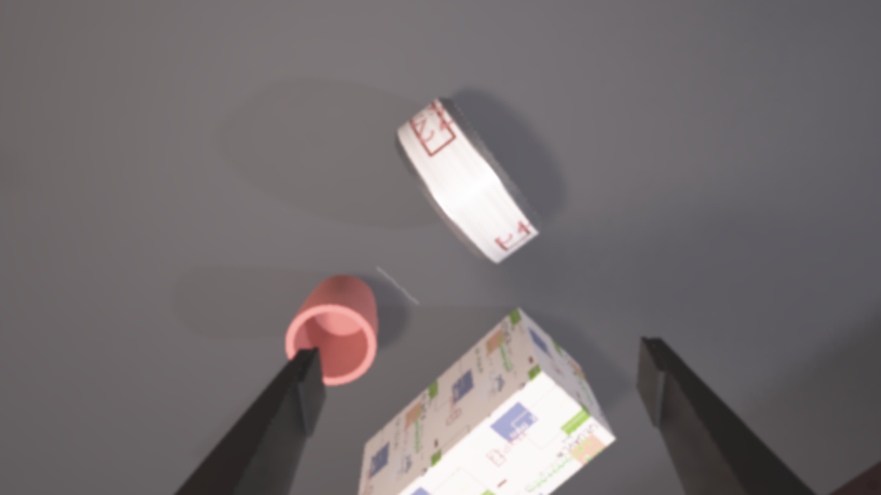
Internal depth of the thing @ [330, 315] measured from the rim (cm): 4
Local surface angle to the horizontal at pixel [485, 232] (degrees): 21
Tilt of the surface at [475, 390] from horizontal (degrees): 90
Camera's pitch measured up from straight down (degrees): 19
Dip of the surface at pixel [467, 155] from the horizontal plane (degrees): 26
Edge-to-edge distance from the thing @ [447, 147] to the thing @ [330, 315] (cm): 7
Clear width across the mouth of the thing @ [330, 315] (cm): 4
